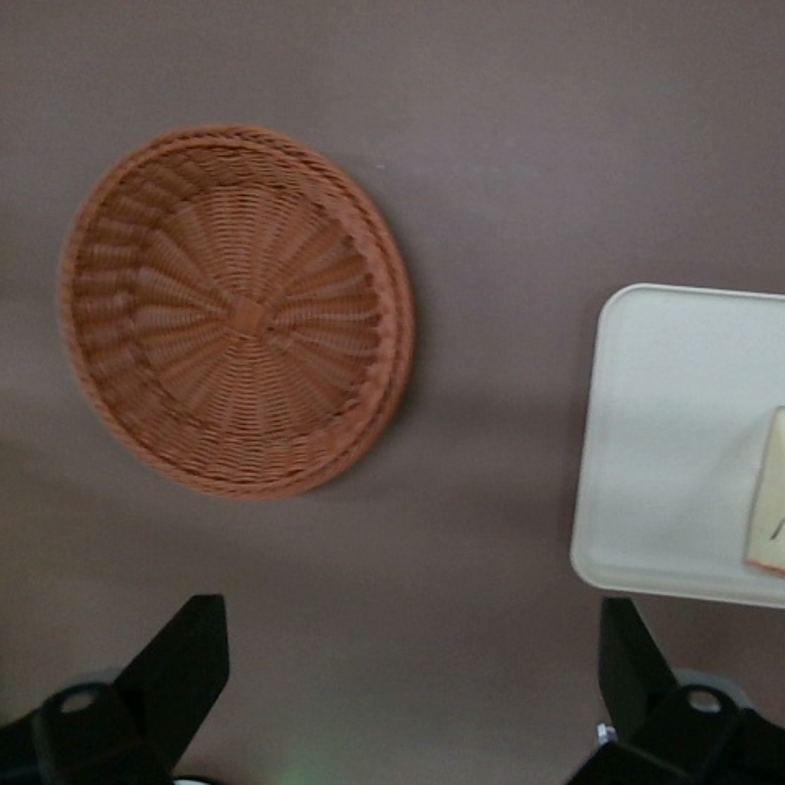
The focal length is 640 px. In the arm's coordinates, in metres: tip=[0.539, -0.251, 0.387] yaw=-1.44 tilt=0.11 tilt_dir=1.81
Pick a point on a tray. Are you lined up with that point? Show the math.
Tray: pixel (695, 363)
Going straight down, the gripper lands at: (499, 381)
Offset right in the image: about 0.162 m
Offset up in the image: about 0.015 m
Image right, in the arm's axes = (cos(yaw), sin(yaw)) = (cos(-1.44), sin(-1.44)) = (0.130, -0.991)
Image up, in the arm's axes = (-sin(yaw), cos(yaw)) = (0.991, 0.130)
Move = offset right * image right + offset up * image up = 0.162 * (0.130, -0.991) + 0.015 * (0.991, 0.130) = (0.036, -0.159) m
Goal = tip + move = (0.539, -0.251) + (0.036, -0.159) = (0.575, -0.410) m
Length of the move = sqrt(0.036^2 + (-0.159)^2) = 0.163 m
Lined up (within 0.02 m)? 0.163 >= 0.02, so no
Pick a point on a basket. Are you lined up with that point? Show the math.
Basket: pixel (237, 311)
Going straight down, the gripper lands at: (499, 381)
Offset right in the image: about -0.219 m
Offset up in the image: about 0.062 m
Image right, in the arm's axes = (cos(yaw), sin(yaw)) = (cos(-1.44), sin(-1.44)) = (0.130, -0.991)
Image up, in the arm's axes = (-sin(yaw), cos(yaw)) = (0.991, 0.130)
Move = offset right * image right + offset up * image up = -0.219 * (0.130, -0.991) + 0.062 * (0.991, 0.130) = (0.033, 0.225) m
Goal = tip + move = (0.539, -0.251) + (0.033, 0.225) = (0.572, -0.026) m
Length of the move = sqrt(0.033^2 + 0.225^2) = 0.227 m
Lined up (within 0.02 m)? 0.227 >= 0.02, so no
